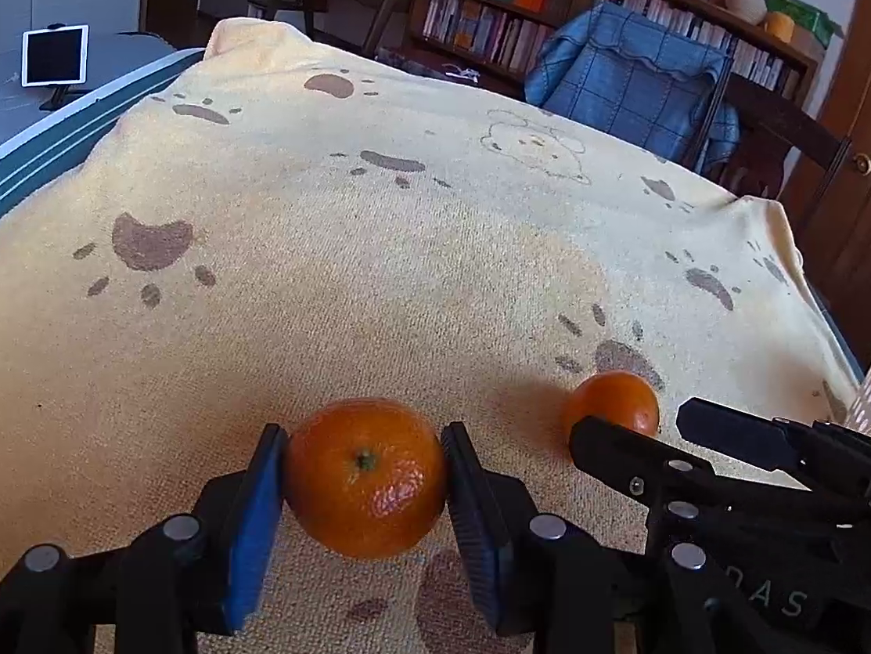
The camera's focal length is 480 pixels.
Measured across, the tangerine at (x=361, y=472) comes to 37 mm.
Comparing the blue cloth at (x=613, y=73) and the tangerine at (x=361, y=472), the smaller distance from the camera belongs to the tangerine.
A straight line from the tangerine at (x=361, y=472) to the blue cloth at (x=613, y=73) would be 1441 mm long.
